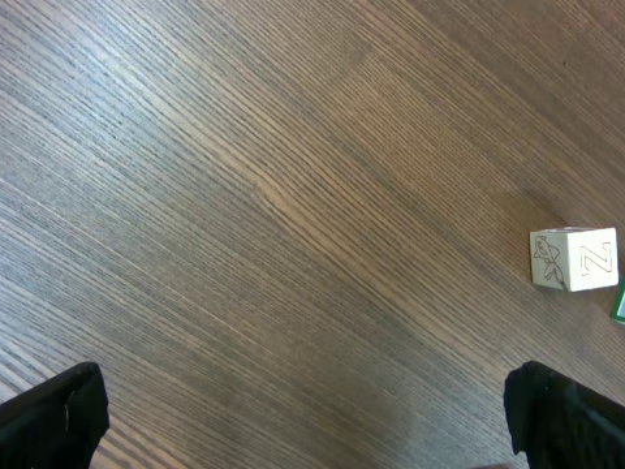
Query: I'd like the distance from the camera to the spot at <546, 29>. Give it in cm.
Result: Depth: 24.1 centimeters.
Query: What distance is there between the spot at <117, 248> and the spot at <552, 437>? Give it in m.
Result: ~0.184 meters
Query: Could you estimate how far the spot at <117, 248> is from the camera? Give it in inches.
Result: Somewhere near 7.8 inches.
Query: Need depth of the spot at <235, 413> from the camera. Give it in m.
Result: The camera is 0.210 meters from the spot at <235, 413>.
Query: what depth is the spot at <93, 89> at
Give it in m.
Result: It's 0.195 meters away.
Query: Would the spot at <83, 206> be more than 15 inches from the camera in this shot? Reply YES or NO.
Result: NO.
